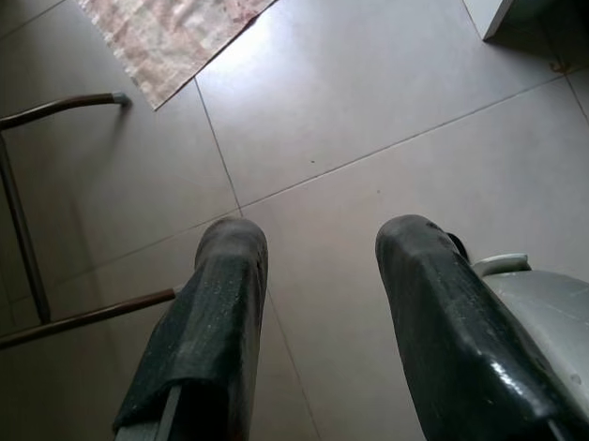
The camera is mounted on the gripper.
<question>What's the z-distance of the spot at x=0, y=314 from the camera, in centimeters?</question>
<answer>86.3 cm.</answer>
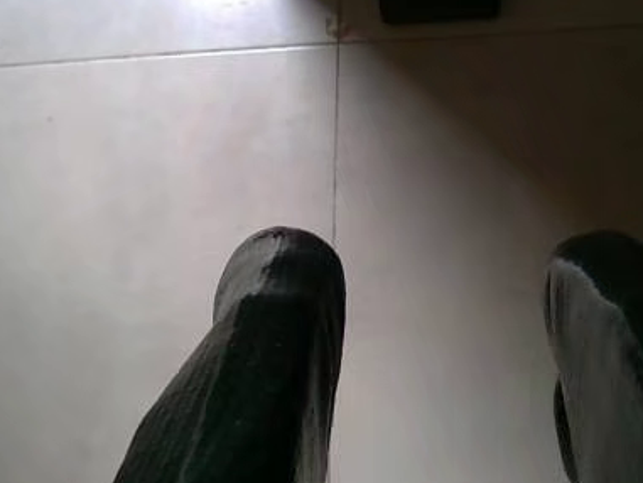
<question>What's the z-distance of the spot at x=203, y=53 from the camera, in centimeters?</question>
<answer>72.4 cm.</answer>
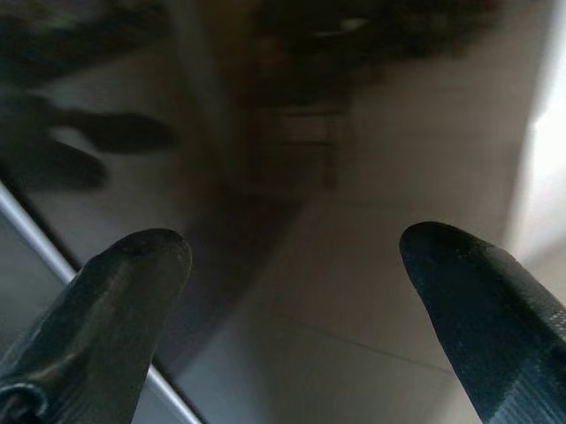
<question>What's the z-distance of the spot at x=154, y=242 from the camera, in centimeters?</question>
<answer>8.7 cm.</answer>
